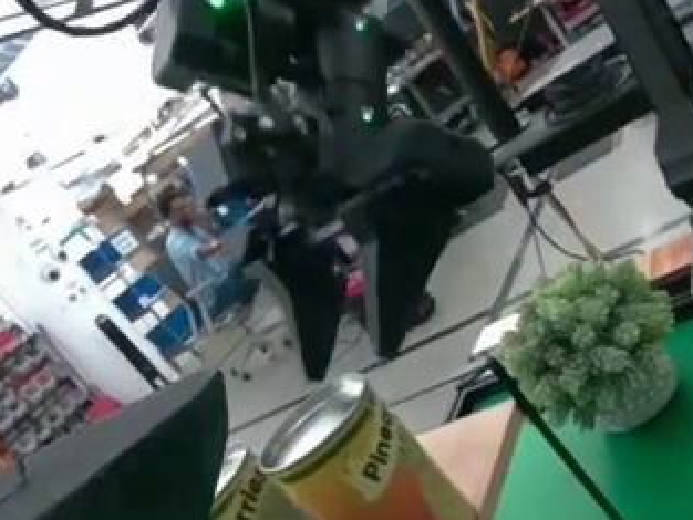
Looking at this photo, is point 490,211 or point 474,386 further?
point 490,211

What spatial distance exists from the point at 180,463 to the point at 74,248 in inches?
231.66

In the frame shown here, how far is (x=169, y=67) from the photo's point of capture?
38.8 centimetres

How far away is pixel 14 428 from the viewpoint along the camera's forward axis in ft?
17.590

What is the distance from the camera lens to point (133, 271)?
5.696 meters

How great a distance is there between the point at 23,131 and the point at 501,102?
16.769 feet

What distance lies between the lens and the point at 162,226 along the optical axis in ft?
18.636

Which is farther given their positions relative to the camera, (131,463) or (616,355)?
(616,355)

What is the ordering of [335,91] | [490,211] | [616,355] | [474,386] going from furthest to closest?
[490,211]
[474,386]
[616,355]
[335,91]

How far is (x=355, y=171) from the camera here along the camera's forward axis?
0.371 m

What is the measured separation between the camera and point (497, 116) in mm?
1160

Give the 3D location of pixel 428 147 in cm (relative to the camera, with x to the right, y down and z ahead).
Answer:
(3.8, -5.1, 32.7)

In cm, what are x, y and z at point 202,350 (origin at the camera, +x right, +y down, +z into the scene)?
(-111.0, 71.6, 573.4)

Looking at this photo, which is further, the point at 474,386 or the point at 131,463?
the point at 474,386

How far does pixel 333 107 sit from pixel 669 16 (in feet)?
1.091

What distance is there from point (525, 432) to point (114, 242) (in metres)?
5.377

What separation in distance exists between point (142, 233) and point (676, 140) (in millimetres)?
5491

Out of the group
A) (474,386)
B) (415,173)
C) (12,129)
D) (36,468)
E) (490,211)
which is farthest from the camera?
(12,129)

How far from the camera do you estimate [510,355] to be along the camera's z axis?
0.572 m

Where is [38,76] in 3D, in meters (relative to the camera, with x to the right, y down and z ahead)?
(-2.249, -1.351, 5.519)

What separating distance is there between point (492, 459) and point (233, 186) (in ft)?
0.703

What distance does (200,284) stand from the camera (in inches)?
223.20

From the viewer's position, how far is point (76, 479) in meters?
0.072
